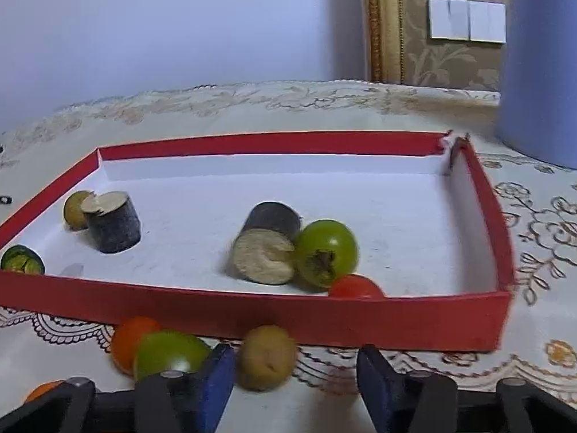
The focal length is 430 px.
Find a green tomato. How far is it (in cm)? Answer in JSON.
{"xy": [324, 245], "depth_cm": 20.3}
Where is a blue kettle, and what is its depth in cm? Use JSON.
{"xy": [572, 98], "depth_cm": 30.1}
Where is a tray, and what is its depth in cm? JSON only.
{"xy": [416, 199], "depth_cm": 28.6}
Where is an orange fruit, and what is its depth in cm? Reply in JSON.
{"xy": [126, 339], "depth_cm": 17.1}
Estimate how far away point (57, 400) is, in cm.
7.8
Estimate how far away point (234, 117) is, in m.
0.493
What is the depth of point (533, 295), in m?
0.201
